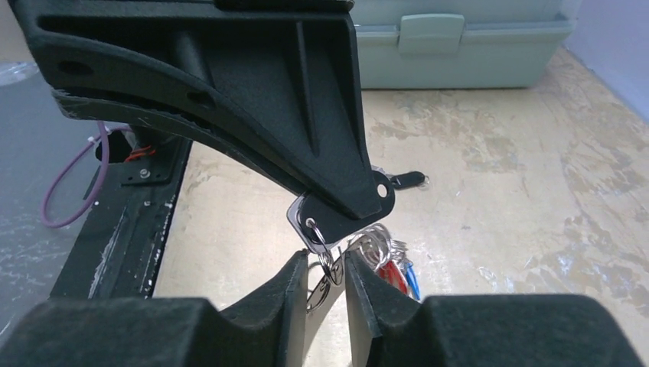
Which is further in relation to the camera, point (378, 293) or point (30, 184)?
point (30, 184)

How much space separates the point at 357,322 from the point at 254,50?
96mm

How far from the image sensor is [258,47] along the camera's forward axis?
0.12 metres

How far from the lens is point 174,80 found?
95 mm

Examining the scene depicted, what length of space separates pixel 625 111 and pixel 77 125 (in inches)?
35.51

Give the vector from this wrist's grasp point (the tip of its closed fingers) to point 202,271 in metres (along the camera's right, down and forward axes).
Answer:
(-0.147, 0.070, 0.236)

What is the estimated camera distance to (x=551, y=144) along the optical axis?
484mm

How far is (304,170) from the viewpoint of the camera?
0.401 ft

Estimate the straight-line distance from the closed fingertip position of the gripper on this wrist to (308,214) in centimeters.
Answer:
2.5

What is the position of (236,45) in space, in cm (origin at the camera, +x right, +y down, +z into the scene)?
(-3.2, -4.9, 11.4)

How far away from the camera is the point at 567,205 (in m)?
0.41

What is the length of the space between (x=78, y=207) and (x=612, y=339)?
55.7 centimetres

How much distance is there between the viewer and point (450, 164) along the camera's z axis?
0.47 meters

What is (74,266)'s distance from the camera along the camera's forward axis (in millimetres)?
387

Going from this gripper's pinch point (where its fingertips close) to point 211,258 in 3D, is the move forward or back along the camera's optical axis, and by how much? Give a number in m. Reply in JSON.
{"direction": "forward", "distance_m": 0.246}

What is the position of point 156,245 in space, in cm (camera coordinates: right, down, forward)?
(-21.5, 7.0, 40.7)

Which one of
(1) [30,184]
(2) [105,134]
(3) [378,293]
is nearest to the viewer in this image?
(3) [378,293]

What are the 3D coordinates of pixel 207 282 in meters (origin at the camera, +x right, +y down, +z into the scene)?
(-0.140, 0.107, 0.375)

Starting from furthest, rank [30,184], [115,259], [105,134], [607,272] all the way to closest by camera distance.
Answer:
1. [30,184]
2. [105,134]
3. [115,259]
4. [607,272]

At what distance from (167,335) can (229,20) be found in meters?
0.10

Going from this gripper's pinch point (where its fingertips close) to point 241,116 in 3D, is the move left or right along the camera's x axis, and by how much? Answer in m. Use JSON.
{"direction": "left", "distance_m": 0.027}

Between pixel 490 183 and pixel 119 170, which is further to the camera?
pixel 119 170

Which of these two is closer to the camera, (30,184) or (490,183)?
(490,183)

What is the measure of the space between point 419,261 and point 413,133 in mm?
219

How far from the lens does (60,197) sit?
459 millimetres

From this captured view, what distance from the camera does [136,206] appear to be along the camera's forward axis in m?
0.44

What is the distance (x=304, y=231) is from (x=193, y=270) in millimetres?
307
